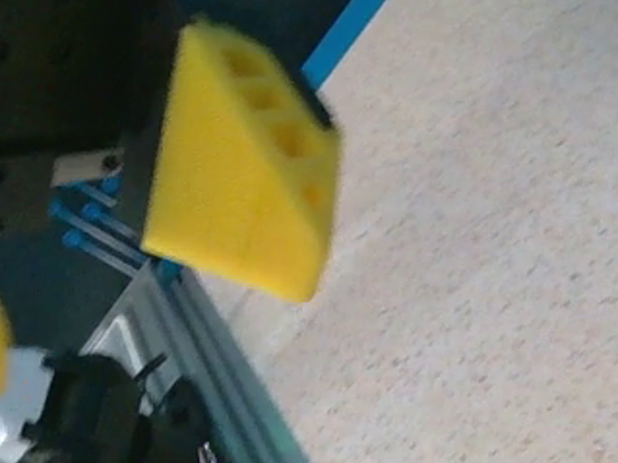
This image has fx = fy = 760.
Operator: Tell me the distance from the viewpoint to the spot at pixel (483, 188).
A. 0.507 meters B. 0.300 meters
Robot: A
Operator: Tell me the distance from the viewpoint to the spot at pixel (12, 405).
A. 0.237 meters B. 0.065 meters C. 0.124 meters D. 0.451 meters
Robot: D
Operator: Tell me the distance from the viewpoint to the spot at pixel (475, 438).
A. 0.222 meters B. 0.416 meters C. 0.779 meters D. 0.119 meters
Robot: B
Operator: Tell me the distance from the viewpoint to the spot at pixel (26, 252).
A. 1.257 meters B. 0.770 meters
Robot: B
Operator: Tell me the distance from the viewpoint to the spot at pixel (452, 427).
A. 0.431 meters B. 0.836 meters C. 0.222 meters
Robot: A
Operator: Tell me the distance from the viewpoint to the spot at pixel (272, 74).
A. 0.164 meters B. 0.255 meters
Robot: A
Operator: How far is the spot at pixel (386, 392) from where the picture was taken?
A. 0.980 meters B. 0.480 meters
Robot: B
